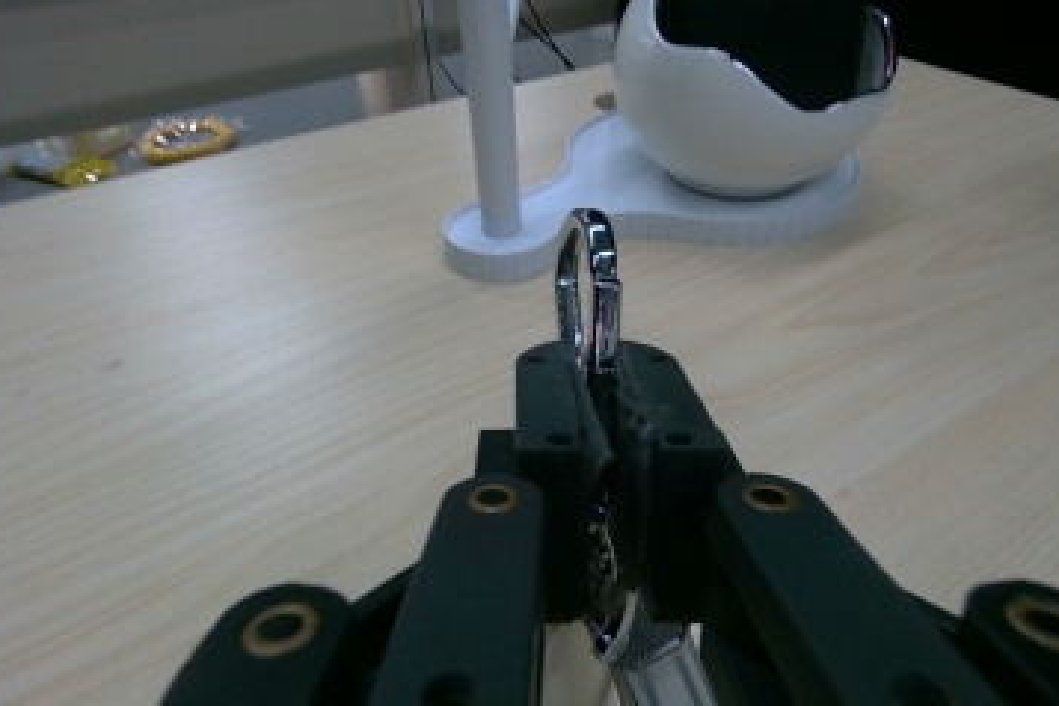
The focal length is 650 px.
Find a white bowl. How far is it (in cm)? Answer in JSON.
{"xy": [731, 137], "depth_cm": 29.0}
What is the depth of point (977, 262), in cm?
31.0
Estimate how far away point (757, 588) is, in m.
0.061
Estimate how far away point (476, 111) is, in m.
0.280
